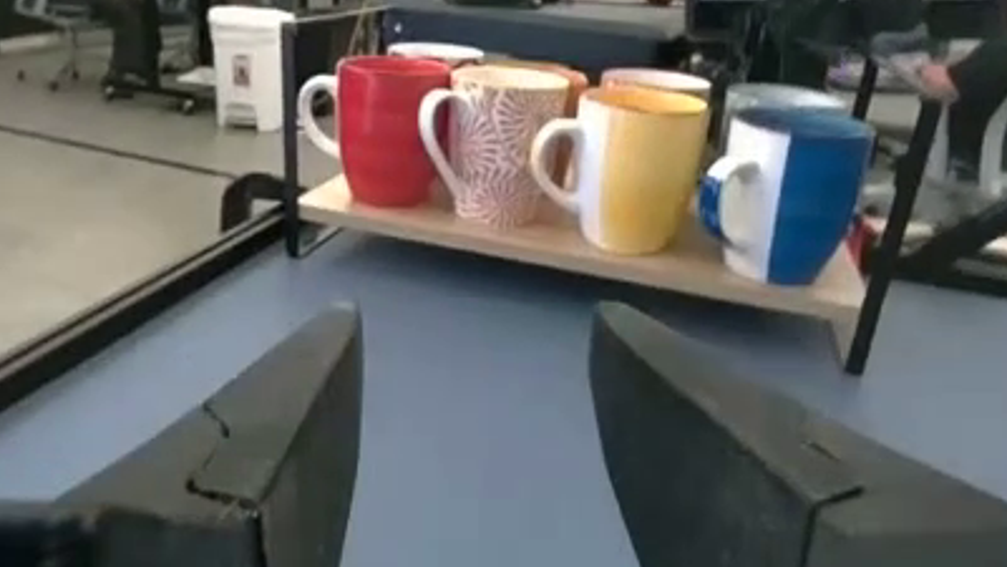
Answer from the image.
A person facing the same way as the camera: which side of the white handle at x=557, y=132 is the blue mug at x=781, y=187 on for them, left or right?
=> right
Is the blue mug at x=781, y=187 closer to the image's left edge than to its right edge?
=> no
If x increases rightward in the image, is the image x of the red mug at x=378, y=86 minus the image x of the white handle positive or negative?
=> negative
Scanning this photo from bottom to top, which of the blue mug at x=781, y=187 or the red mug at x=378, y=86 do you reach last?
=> the red mug
